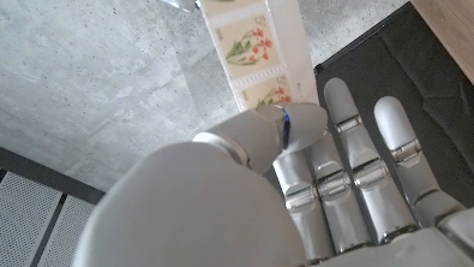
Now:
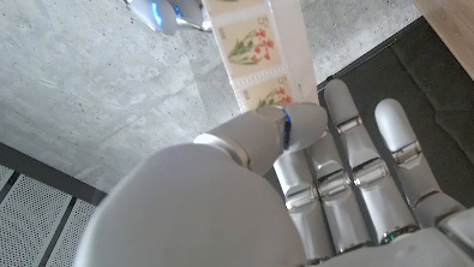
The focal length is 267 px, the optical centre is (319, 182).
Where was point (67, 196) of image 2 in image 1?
[57, 193]
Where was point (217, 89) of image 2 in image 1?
[205, 80]
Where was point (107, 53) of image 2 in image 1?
[90, 45]
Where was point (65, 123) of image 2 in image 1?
[51, 118]
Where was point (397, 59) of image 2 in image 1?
[385, 46]
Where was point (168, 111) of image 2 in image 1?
[156, 103]
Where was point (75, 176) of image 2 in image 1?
[64, 172]
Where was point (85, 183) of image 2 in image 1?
[75, 179]
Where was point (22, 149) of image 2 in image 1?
[8, 147]
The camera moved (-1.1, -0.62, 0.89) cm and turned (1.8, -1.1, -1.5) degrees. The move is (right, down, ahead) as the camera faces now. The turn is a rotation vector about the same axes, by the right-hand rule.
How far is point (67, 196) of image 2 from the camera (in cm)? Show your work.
Match in image 1: (57, 193)
Lens distortion: small
Without the rotation = (57, 193) rotated by (-1.8, 1.1, 1.5) degrees = (66, 194)
Disparity in y = 194 − 196 = -2 px, too small to triangulate
Depth ≈ 118.3 cm
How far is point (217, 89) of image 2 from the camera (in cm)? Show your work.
Match in image 1: (205, 80)
Lens distortion: small, but non-square pixels can throw off triangulation
Depth ≈ 100.1 cm
